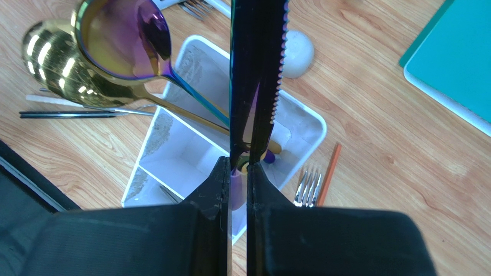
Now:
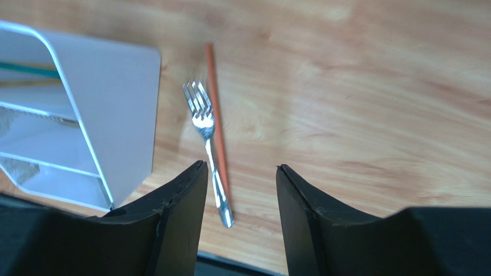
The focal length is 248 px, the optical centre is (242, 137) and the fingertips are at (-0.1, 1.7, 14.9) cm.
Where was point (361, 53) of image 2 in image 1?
[466, 209]
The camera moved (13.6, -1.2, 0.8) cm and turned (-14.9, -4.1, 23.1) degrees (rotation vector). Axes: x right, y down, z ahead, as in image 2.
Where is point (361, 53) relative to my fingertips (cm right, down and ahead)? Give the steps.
In image 1: (466, 209)
Lens distortion: small
Corrected for the turn = (466, 209) rotated by (14.9, 4.1, -23.1) degrees = (500, 44)
Shift in x = 500 − 361 = 139 px
Pixels from centre = 500 − 242 = 258 px
Depth = (focal length × move right − pixels from centre × move ahead) / shift = (248 × 13.6 − 258 × 0.8) / 139 = (3372.8 − 206.4) / 139 = 3166.4 / 139 = 22.8 cm
Right of the camera = (x − centre x) × depth / focal length = (361 − 242) × 22.8 / 248 = 10.9 cm
Down from the camera = (y − centre y) × depth / focal length = (53 − 137) × 22.8 / 248 = -7.7 cm
Offset = (right, down, depth) − fingertips = (10.9, -7.7, 22.8) − (-0.1, 1.7, 14.9) = (11.0, -9.4, 7.9) cm
Would closing now pinch that exact spot? no
